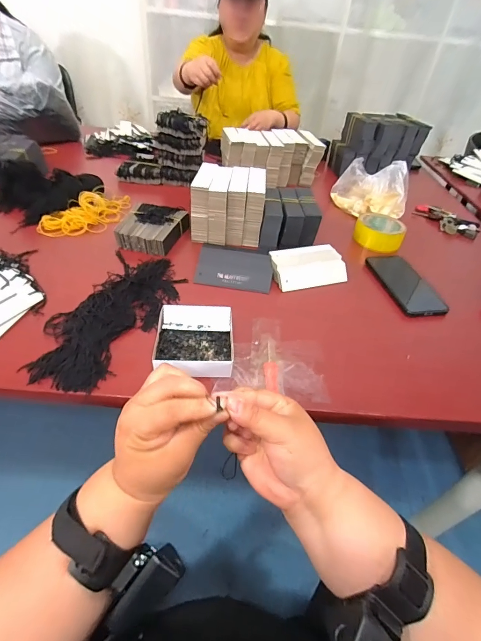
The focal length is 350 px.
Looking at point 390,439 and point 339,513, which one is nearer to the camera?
point 339,513

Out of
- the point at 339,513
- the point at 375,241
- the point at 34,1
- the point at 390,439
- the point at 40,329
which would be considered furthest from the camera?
the point at 34,1

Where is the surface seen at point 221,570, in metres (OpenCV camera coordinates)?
(-0.050, 0.639, 0.886)

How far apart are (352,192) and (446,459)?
3.054 feet

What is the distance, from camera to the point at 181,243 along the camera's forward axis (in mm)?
674

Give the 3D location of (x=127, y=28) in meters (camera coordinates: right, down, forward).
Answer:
(-0.488, -1.259, 1.498)

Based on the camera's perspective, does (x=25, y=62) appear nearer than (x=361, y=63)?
Yes

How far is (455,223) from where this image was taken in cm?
78.9

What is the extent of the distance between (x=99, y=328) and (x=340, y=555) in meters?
0.371

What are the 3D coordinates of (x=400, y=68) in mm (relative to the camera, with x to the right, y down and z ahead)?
(713, -1125, 1549)

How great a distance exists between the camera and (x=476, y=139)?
1.464 m

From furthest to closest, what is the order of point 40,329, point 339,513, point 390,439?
point 390,439, point 40,329, point 339,513

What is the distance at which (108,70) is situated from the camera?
1.587m

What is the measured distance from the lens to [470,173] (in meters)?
0.988

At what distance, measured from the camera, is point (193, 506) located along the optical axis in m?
1.004

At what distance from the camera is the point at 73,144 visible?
3.367 feet

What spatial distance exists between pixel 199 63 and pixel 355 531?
1169 millimetres

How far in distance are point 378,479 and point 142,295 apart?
103.0 cm

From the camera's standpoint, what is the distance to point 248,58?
132.8 centimetres

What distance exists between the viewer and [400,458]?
117.7 centimetres

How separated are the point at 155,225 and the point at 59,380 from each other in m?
0.347

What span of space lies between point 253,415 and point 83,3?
74.95 inches

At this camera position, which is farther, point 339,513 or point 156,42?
point 156,42
